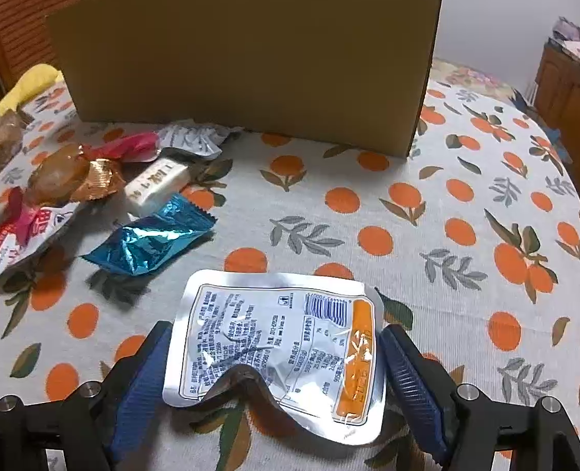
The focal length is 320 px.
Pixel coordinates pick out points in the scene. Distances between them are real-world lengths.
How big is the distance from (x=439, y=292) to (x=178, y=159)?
16.2 cm

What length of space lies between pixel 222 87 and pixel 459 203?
173 mm

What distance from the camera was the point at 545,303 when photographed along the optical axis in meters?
0.129

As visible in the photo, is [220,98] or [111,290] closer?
[111,290]

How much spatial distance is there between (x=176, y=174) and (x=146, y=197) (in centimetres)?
2.4

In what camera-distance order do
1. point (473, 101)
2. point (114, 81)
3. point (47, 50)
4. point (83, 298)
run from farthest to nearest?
point (47, 50) → point (473, 101) → point (114, 81) → point (83, 298)

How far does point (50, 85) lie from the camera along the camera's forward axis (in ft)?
1.670

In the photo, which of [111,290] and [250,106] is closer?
[111,290]

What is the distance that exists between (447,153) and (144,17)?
0.237 meters

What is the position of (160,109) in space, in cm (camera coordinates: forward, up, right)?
(22.6, 10.2, -10.3)

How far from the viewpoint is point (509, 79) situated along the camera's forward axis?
1.568m

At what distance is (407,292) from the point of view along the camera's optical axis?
138 millimetres

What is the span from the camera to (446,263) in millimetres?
148

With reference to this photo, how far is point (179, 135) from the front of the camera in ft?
0.627

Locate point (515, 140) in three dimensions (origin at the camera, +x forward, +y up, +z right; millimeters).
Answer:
(233, 90, 213)

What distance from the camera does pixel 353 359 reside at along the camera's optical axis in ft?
0.340

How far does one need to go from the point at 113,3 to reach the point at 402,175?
0.767 ft

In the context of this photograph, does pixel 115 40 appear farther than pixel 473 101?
No

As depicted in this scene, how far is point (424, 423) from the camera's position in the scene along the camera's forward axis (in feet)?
0.228

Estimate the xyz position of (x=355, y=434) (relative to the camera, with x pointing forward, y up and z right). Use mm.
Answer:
(87, -64, 22)

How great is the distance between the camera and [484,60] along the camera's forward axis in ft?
5.099

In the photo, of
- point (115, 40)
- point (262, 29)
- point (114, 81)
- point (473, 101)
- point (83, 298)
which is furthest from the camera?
point (473, 101)

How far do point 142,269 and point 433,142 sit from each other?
21.6 cm
